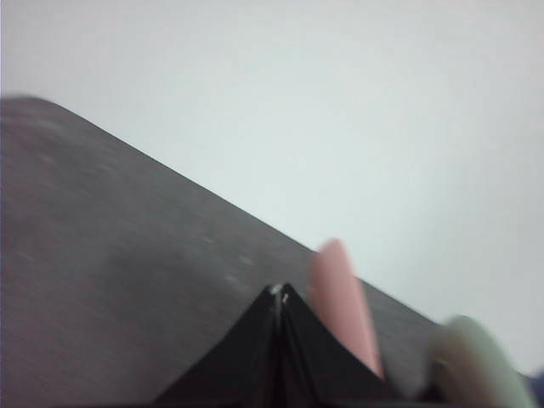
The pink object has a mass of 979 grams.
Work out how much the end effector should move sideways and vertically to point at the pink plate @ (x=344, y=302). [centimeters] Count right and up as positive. +4.2, -7.8
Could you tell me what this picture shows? It's a blurry, tilted view of a dark gripper in front of a dark grey surface, with upright pink and pale green objects and a bit of something blue to the right, against a pale background.
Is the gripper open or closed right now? The gripper looks closed, with its dark fingers meeting at the tip.
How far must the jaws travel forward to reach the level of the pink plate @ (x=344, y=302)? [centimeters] 11.0
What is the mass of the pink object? The pink object has a mass of 979 grams.
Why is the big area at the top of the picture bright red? It isn't red; it's pale grey-white.
